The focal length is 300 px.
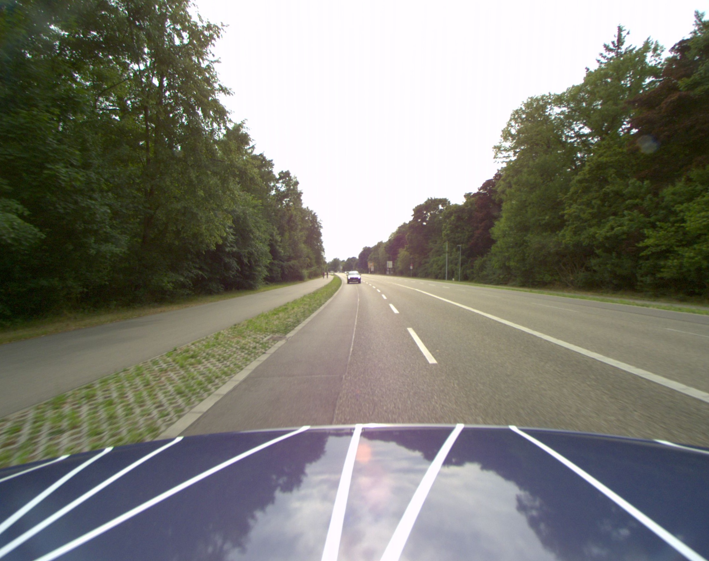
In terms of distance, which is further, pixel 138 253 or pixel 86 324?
pixel 138 253

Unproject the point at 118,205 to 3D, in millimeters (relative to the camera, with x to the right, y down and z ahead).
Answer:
(-8721, -2774, 11190)

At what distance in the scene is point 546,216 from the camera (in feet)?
79.8

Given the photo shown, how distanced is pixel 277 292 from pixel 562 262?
2320 cm

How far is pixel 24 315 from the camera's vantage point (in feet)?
30.3

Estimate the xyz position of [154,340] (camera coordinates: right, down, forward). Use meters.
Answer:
(-4.96, 1.48, 7.58)

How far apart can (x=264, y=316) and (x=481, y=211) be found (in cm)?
3673

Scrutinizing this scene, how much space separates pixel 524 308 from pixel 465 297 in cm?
502

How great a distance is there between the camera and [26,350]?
21.8ft

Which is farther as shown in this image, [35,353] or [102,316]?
[102,316]

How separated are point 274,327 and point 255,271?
17763 mm

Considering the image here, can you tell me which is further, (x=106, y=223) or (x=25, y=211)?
(x=106, y=223)

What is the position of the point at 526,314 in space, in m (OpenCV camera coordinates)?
(5.86, 1.16, 10.06)

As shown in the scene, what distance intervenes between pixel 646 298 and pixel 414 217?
57845mm

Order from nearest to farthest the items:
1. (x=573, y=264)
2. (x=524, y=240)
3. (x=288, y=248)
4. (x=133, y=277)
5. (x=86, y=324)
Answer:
(x=86, y=324) < (x=133, y=277) < (x=573, y=264) < (x=524, y=240) < (x=288, y=248)

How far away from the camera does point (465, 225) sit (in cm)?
4513

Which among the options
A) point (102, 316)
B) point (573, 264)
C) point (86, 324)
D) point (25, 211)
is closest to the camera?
point (25, 211)

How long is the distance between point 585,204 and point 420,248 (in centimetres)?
5936

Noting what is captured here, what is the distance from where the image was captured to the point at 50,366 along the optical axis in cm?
555

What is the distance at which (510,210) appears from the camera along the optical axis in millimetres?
27043

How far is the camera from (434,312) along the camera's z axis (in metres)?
11.1

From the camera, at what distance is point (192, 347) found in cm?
682

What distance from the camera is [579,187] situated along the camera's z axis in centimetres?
1966
